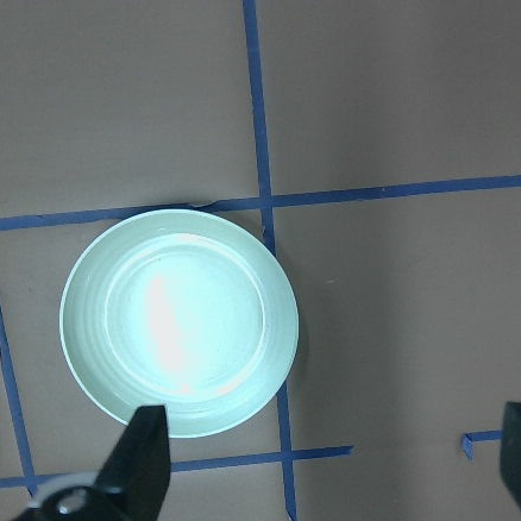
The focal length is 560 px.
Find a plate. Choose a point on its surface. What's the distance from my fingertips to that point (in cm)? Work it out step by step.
Where the fingertips would meet: at (334, 418), depth ≈ 15.9 cm
Plate: at (180, 309), depth ≈ 48.3 cm
Forward = object depth − fingertip depth = 48.3 − 15.9 = 32.4 cm
Right of the fingertips ≈ -11.0 cm
Down from the fingertips ≈ -1.6 cm
Distance = √(forward² + right² + down²) = √(32.4² + (-11.0)² + (-1.6)²) = 34.3 cm
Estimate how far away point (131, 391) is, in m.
0.490
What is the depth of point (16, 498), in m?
0.519
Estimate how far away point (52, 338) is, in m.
0.488
